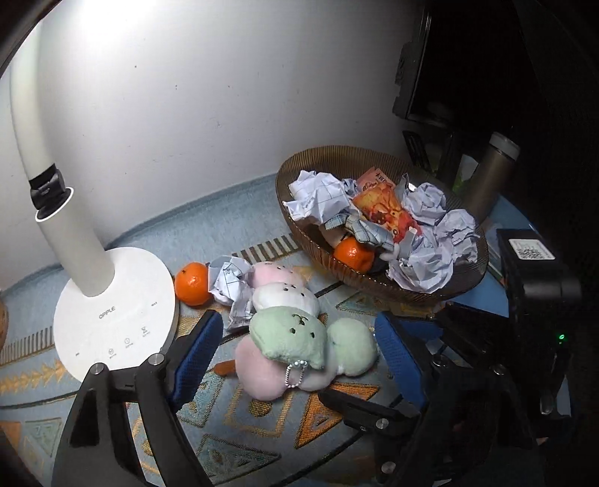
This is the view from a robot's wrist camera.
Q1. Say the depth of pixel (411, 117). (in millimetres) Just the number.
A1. 211

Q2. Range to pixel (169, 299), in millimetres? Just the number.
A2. 178

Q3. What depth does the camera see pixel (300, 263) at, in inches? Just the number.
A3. 9.9

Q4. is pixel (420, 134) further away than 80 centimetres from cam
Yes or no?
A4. no

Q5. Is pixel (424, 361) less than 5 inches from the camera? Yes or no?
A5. yes

